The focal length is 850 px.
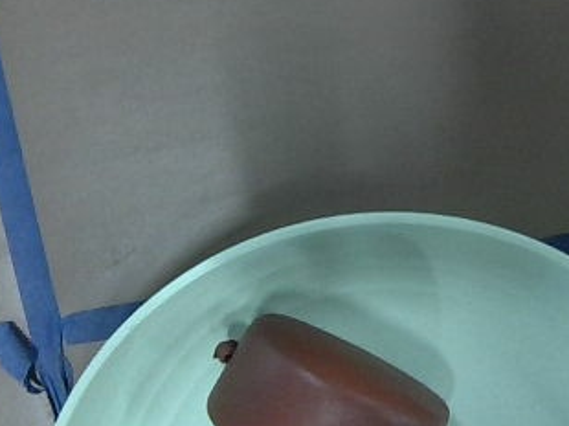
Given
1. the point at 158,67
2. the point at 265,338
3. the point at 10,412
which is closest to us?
the point at 265,338

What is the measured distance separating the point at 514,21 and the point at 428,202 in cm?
5.8

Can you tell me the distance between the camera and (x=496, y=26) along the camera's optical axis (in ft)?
0.781

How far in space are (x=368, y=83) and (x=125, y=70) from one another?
0.069 meters

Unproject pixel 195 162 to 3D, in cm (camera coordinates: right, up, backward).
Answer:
(-2.6, 1.5, -25.2)

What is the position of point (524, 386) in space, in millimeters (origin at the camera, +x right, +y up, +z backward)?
(71, -52, -249)

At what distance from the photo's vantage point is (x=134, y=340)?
23.6cm

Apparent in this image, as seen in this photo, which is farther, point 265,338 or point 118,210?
point 118,210

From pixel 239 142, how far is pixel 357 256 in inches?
1.88

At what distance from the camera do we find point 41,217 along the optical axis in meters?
0.258

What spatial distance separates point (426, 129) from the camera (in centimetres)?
24.5

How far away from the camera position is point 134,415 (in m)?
0.254

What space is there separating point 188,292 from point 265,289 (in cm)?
2.5

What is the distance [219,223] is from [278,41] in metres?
0.056

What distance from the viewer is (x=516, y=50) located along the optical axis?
0.239 m

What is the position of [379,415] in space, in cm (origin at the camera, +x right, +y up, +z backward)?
(2.4, -5.2, -21.8)

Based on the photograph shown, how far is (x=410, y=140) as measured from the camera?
24.6 cm

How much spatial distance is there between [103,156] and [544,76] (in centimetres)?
13.0

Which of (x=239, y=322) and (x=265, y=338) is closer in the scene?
(x=265, y=338)

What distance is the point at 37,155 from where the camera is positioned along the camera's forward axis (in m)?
0.255

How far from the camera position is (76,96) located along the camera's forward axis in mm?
252

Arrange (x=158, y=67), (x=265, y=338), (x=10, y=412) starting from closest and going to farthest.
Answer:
1. (x=265, y=338)
2. (x=158, y=67)
3. (x=10, y=412)
